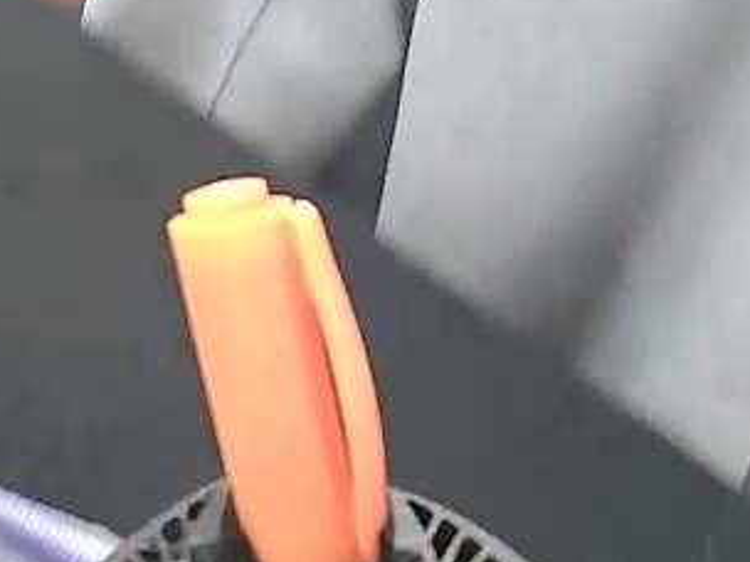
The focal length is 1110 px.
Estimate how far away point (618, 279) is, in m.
0.694
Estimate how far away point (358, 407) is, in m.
0.128
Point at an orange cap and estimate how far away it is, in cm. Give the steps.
Position in the image: (277, 336)
Edge pixels: (211, 406), (365, 364)
Size in the image = √((365 − 211)² + (406 − 364)²) = 160 px
True size ≈ 1.8 cm
Depth = focal length × true size ÷ size in the image = 1110 × 1.8 ÷ 160 = 12.5 cm
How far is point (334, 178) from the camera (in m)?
0.738
